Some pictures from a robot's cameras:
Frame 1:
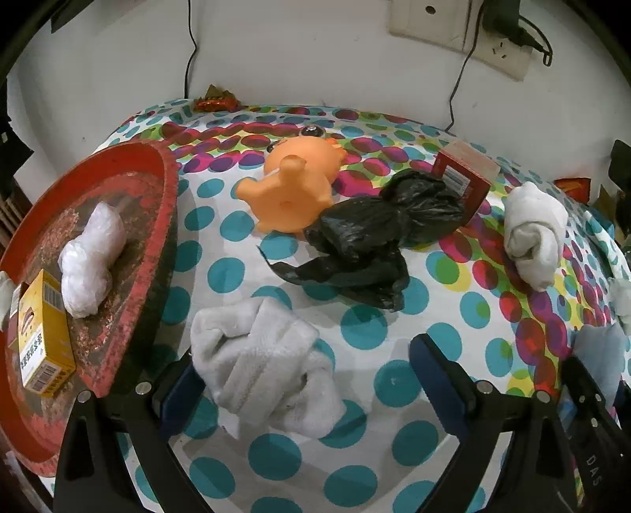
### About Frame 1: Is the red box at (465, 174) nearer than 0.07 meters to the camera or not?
no

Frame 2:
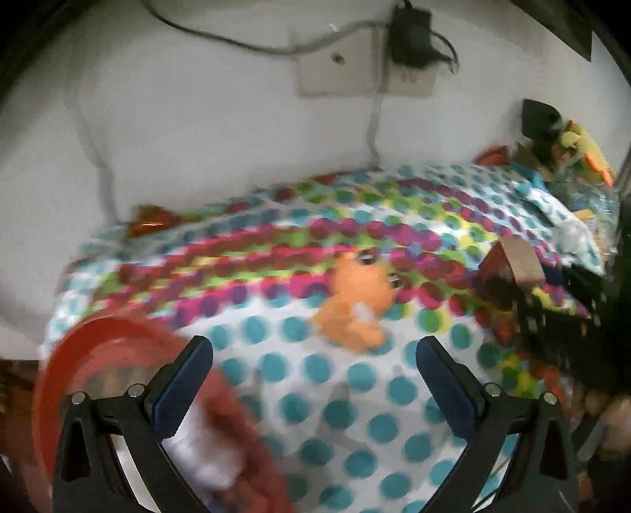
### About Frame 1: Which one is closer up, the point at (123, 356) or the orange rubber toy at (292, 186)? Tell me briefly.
I'd say the point at (123, 356).

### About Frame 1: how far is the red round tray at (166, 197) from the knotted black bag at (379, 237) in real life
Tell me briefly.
I'd say 0.121 meters.

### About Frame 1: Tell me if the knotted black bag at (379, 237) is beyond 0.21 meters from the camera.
no

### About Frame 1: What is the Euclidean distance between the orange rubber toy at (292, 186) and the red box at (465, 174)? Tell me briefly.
Approximately 0.115 meters.

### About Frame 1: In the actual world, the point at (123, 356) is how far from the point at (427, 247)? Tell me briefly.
About 0.178 meters.

